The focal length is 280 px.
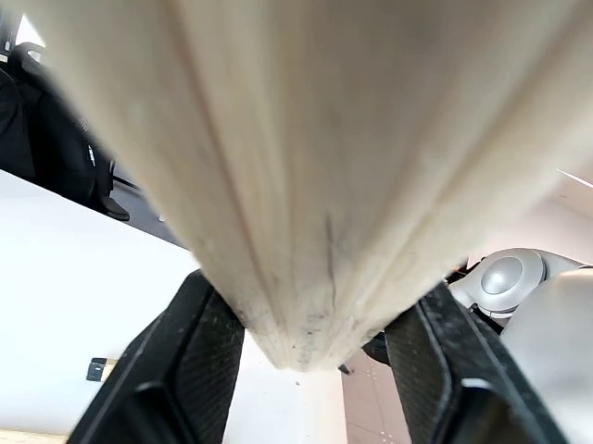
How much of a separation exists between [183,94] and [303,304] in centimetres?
4.6

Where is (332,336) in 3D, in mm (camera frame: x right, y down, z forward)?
(8, 27, 78)

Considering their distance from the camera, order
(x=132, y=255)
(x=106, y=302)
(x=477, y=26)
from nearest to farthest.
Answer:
(x=477, y=26) < (x=106, y=302) < (x=132, y=255)

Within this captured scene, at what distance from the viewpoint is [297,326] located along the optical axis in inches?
2.86

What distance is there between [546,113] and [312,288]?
0.046m

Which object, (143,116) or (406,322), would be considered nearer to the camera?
(143,116)

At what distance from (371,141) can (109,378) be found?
0.062m

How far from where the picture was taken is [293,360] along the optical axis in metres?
0.101

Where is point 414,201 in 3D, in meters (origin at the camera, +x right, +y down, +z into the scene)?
(0.017, -0.006, 0.042)

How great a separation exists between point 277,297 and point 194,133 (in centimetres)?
3.8

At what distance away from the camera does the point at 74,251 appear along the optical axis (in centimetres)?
52.2

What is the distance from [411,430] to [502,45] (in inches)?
3.03

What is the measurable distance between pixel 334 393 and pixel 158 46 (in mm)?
501

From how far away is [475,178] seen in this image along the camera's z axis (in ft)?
0.137

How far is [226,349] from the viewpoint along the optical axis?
7.2cm

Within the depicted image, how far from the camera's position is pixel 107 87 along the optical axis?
3.4 cm

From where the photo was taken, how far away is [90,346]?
34.7cm

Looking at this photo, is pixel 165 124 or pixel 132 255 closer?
pixel 165 124

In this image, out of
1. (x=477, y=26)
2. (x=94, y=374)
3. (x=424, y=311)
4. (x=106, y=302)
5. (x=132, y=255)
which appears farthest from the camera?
(x=132, y=255)

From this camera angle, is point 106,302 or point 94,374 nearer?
point 94,374

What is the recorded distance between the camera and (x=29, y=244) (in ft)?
1.583

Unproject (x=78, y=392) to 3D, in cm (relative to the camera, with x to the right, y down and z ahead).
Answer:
(-23.2, 15.6, 28.5)

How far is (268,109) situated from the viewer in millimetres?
34
